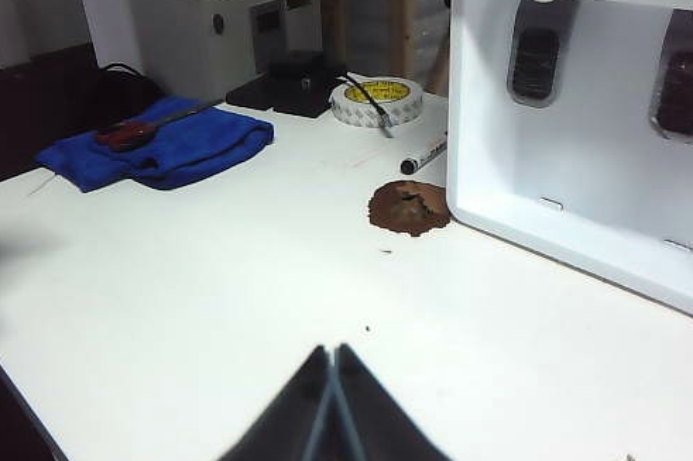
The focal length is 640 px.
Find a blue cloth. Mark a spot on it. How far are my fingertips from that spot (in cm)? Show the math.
Where the fingertips would meet: at (259, 443), depth ≈ 9.6 cm
Blue cloth: at (203, 144), depth ≈ 70.2 cm
Ahead = object depth − fingertip depth = 70.2 − 9.6 = 60.6 cm
Right of the fingertips ≈ -11.8 cm
Down from the fingertips ≈ -9.1 cm
Distance = √(ahead² + right² + down²) = √(60.6² + (-11.8)² + (-9.1)²) = 62.4 cm
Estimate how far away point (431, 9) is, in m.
2.643
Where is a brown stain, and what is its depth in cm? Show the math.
Position in the image: (411, 207)
Opposite edges: (369, 208), (446, 208)
Span in pixels = 446 − 369 = 77 px
True span ≈ 7.3 cm
Distance from the camera = focal length × true span ÷ span in pixels = 640 × 7.3 ÷ 77 = 60.7 cm
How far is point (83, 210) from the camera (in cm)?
65.5
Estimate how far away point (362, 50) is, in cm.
277.7
